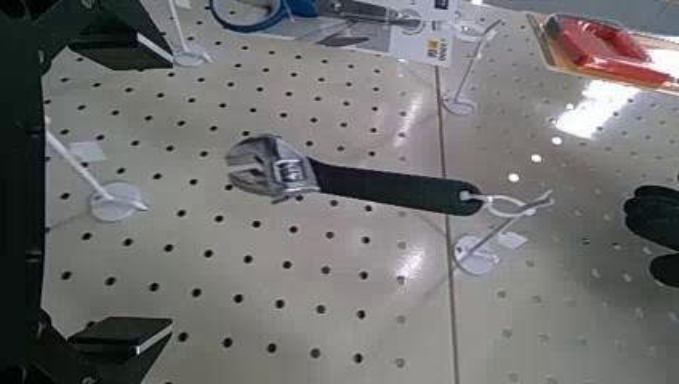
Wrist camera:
Q: How far does pixel (498, 164) lie from the point of view of this shot in cm? A rough figure will do.
A: 34
Q: Depth to pixel (377, 300), please. Report lengths in cm. A rough figure will do.
A: 25
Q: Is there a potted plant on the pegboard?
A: No, there is no potted plant on the pegboard.
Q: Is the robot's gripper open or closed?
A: Open
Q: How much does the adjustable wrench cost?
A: I can't tell the wrench's price from this photo.
Q: Estimate how far from the lens the black wrench at pixel (345, 180) is. Report lengths in cm. A rough figure will do.
A: 19
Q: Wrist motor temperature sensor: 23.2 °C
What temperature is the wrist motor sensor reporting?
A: The wrist motor sensor is reporting 23.2 °C.
